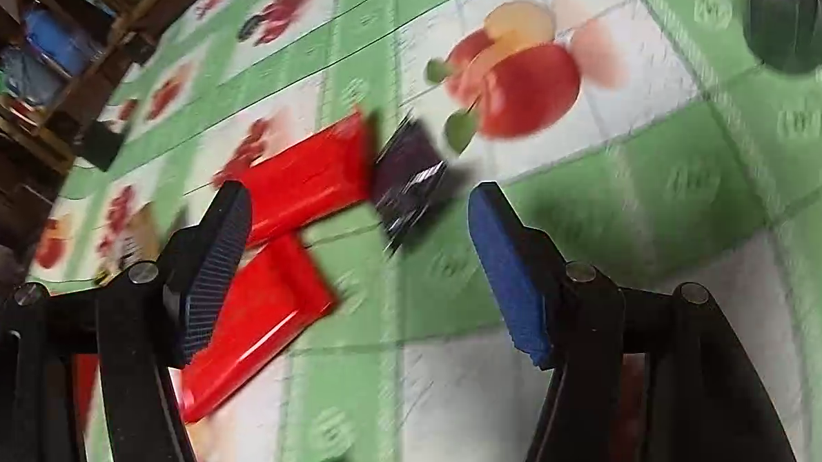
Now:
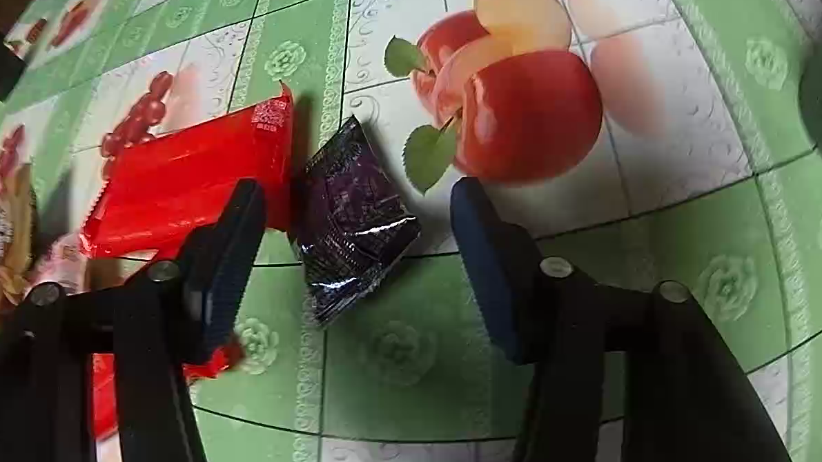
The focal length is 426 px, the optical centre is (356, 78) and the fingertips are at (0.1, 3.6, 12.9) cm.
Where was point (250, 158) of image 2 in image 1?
[333, 161]
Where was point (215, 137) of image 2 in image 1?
[304, 153]
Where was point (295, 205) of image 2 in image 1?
[371, 183]
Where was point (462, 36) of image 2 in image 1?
[477, 47]
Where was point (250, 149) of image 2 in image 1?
[332, 155]
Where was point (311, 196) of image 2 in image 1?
[378, 175]
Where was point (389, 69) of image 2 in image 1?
[429, 81]
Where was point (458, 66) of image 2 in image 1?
[476, 68]
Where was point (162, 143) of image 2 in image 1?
[260, 168]
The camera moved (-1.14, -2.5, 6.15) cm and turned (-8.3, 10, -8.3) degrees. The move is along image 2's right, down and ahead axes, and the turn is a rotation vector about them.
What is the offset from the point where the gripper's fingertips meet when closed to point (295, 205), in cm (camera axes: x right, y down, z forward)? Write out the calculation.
Same point in image 1: (371, 183)
Lens distortion: small
Corrected for the turn = (371, 183) rotated by (8.3, -10, 8.3) degrees = (286, 116)
Parallax in y = 116 - 205 = -89 px
Pixels from centre = 116 - 78 = 38 px
Depth = (focal length * move down - pixels from centre * move ahead) / parallax = (426 * (-2.5) - 38 * 6.15) / (-89) = (-1065 - 233.7) / (-89) = -1298.7 / (-89) = 14.6 cm
Right of the camera ~ -2.2 cm
Down from the camera ~ 4.5 cm
From the fingertips = (right, down, depth) - fingertips = (-2.2, 4.5, 14.6) - (0.1, 3.6, 12.9) = (-2.3, 0.9, 1.7) cm
If I closed now, would that point be between the fingertips? maybe
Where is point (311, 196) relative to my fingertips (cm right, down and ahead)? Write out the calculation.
Same point in image 1: (378, 175)
Lens distortion: small
Corrected for the turn = (378, 175) rotated by (8.3, -10, 8.3) degrees = (294, 109)
Parallax in y = 109 - 196 = -87 px
Pixels from centre = 109 - 78 = 31 px
Depth = (focal length * move down - pixels from centre * move ahead) / parallax = (426 * (-2.5) - 31 * 6.15) / (-87) = (-1065 - 190.65) / (-87) = -1255.65 / (-87) = 14.4 cm
Right of the camera ~ -1.6 cm
Down from the camera ~ 4.2 cm
From the fingertips = (right, down, depth) - fingertips = (-1.6, 4.2, 14.4) - (0.1, 3.6, 12.9) = (-1.7, 0.6, 1.5) cm
If I closed now, would that point be between the fingertips? maybe
